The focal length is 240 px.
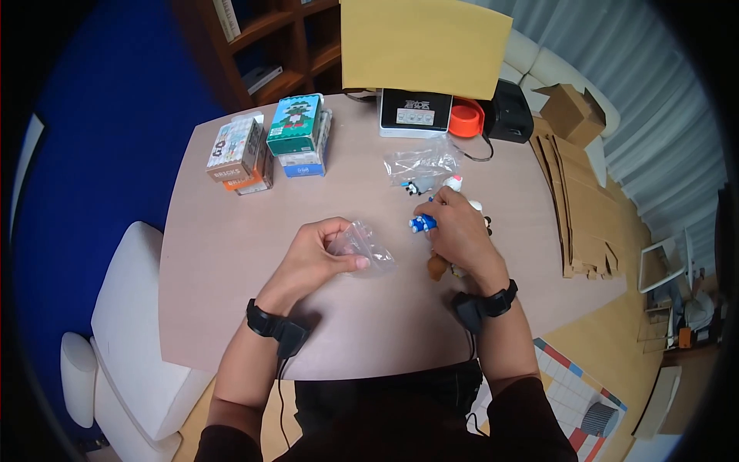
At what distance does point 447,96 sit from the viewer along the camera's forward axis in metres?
0.403

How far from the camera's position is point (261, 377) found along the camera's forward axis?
10.88 inches

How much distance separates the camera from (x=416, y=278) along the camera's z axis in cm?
40.1

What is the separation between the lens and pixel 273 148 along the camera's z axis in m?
0.358

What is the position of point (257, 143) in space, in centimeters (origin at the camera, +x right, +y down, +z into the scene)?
(-21.4, -18.4, 37.8)

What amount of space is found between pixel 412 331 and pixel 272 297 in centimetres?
23.1

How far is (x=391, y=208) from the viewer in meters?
0.439

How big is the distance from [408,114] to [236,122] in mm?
346

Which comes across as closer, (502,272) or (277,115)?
(502,272)

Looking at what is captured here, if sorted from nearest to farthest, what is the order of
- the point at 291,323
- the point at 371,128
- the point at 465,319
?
the point at 291,323
the point at 465,319
the point at 371,128

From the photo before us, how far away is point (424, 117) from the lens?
445mm

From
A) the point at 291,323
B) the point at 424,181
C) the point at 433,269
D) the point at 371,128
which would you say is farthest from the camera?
the point at 371,128

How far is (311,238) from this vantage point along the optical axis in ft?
1.011

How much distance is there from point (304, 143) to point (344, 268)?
212 millimetres

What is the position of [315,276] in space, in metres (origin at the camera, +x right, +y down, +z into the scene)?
(-0.072, 0.044, 0.297)

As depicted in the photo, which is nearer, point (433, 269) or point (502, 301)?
point (502, 301)

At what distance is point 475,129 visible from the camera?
0.455 metres

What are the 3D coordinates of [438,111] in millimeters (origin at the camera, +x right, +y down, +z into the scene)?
(139, -274, 431)

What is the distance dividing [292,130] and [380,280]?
29.1 centimetres

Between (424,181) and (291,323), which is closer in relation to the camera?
(291,323)

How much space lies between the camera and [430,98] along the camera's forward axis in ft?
1.346

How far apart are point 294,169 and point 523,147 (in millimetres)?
573

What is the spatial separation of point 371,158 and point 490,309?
35.8 centimetres
